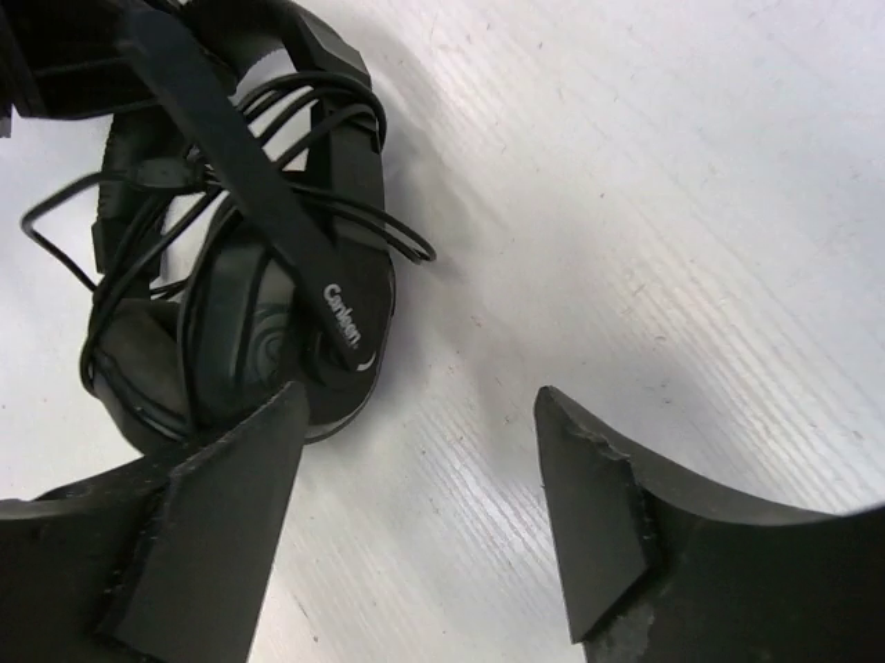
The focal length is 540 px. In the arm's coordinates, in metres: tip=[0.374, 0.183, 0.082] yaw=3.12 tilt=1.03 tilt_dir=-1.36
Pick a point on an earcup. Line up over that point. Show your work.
Earcup: at (270, 332)
Where the gripper would land: (489, 399)
Error right in the picture ≈ -0.054 m
Error up in the picture ≈ 0.021 m
Picture right, in the arm's axes = (cos(yaw), sin(yaw)) = (cos(3.12), sin(3.12)) = (-1.000, 0.022)
Picture up, in the arm's axes = (-sin(yaw), cos(yaw)) = (-0.022, -1.000)
Move = error right · picture right + error up · picture up = -0.054 · (-1.000, 0.022) + 0.021 · (-0.022, -1.000) = (0.054, -0.022) m
Goal = tip + move = (0.374, 0.183) + (0.054, -0.022) = (0.428, 0.161) m
Length of the move = √(0.054² + (-0.022)²) = 0.058 m
Lined up before the move (within 0.02 m)? 0.058 ≥ 0.02, so no
